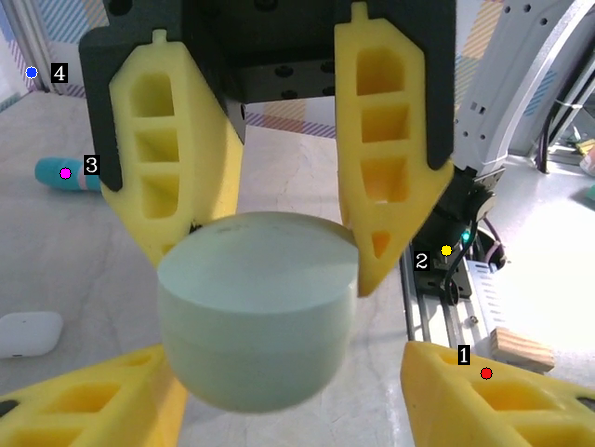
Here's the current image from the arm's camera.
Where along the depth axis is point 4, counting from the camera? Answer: 74.2 centimetres.
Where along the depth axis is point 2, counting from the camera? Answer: 49.9 centimetres.
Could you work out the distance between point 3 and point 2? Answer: 53.5 centimetres.
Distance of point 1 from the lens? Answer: 7.3 centimetres.
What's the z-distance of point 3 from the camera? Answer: 49.9 centimetres.
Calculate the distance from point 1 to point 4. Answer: 94.7 centimetres.
